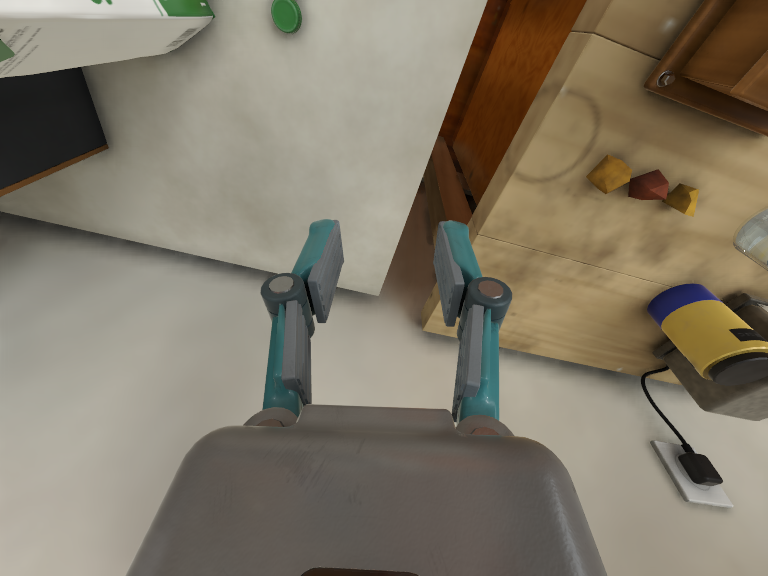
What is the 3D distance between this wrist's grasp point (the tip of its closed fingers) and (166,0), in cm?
28.6

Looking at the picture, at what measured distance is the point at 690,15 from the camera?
232 millimetres

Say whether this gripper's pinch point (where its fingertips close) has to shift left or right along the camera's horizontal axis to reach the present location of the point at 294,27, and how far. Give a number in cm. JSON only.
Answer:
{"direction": "left", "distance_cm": 8.8}

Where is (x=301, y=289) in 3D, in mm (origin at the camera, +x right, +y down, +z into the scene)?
(-29, 1, 102)

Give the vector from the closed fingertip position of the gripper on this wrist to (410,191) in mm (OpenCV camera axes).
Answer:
(34, -117, 265)

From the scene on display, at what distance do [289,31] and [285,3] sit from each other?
0.064 ft

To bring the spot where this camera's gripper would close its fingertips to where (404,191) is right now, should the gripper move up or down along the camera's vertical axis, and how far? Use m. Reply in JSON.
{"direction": "up", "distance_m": 0.117}

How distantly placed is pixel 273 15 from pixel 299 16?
0.02m

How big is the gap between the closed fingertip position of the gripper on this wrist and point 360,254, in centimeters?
34.4

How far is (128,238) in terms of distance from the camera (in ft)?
1.55

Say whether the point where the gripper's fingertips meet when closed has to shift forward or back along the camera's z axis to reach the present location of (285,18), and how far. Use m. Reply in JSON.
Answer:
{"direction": "forward", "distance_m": 0.144}

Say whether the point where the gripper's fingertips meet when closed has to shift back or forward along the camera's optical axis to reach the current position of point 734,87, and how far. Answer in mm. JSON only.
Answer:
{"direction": "forward", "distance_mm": 65}

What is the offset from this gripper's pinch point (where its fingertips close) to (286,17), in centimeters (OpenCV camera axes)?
(-9.4, -24.2, 14.3)

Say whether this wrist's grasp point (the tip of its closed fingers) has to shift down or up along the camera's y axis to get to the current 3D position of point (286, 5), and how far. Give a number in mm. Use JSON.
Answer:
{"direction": "up", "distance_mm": 248}

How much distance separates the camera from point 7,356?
0.33 metres

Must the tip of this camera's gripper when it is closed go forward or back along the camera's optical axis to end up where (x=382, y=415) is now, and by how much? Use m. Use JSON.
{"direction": "back", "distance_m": 0.075}

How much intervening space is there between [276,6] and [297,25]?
0.070 ft

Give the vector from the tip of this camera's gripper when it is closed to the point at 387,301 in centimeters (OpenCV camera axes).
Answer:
(0.5, 3.9, 42.7)

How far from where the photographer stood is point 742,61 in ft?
0.67

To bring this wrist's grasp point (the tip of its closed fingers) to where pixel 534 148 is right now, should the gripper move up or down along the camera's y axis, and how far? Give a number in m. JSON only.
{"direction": "up", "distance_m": 0.129}
